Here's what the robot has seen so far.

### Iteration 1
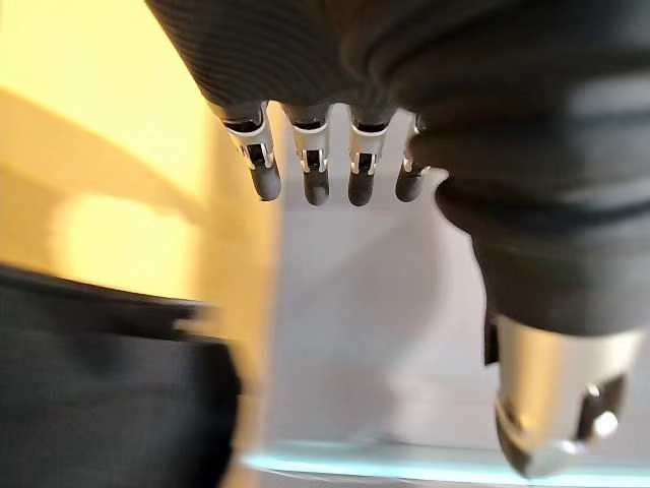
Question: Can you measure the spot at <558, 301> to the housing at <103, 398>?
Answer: around 140 millimetres

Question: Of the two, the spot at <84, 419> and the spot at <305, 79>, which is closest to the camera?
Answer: the spot at <305, 79>

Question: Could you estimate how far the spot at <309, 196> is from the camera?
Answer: around 191 millimetres


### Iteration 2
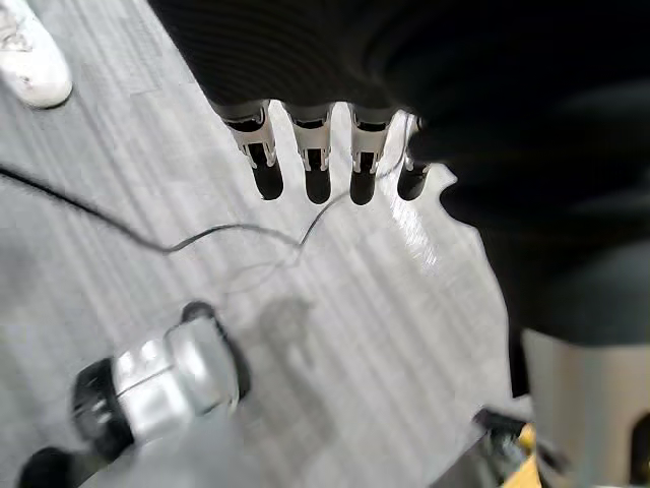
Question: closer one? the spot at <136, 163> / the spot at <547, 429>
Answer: the spot at <547, 429>

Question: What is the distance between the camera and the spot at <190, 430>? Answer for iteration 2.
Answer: around 227 millimetres

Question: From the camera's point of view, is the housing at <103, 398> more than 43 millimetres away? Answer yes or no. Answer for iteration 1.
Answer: yes

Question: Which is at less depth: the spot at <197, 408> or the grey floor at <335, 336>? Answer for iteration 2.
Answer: the spot at <197, 408>

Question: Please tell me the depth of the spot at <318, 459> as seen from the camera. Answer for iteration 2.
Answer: around 525 millimetres

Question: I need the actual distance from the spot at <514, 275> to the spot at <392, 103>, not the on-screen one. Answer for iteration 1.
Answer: around 48 millimetres

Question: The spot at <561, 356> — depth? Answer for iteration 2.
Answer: around 52 millimetres

